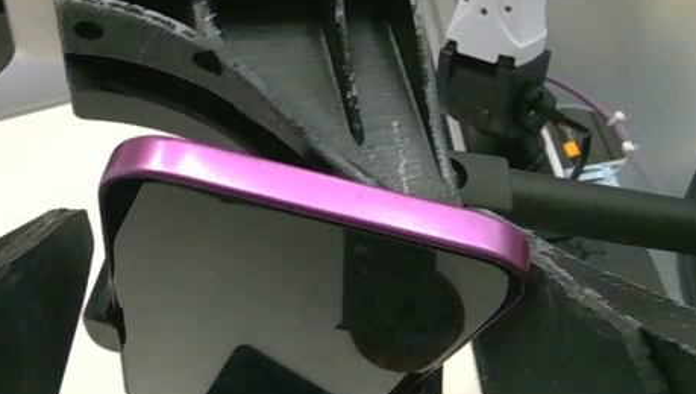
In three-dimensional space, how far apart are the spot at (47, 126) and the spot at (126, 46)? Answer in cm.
74.0

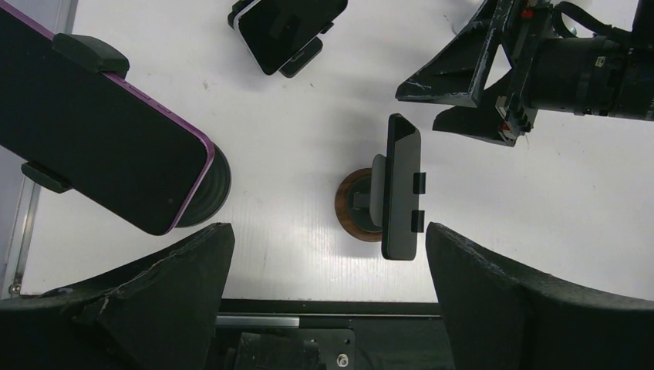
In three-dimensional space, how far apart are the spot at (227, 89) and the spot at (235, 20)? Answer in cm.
10.8

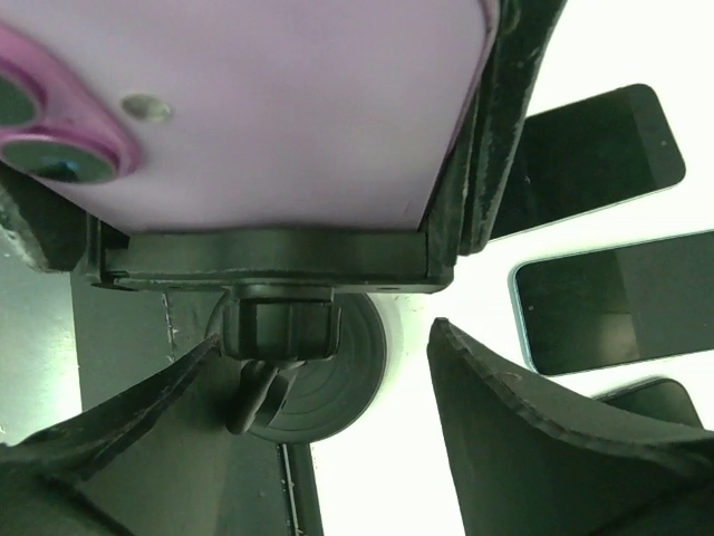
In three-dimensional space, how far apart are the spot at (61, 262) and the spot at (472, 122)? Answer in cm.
8.1

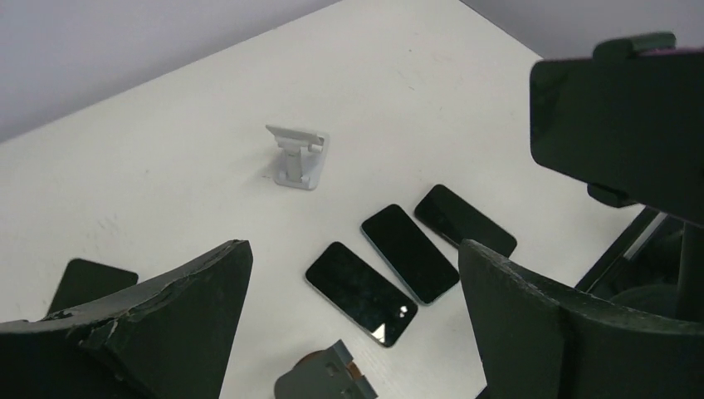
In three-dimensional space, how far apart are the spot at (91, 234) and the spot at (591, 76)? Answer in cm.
58.2

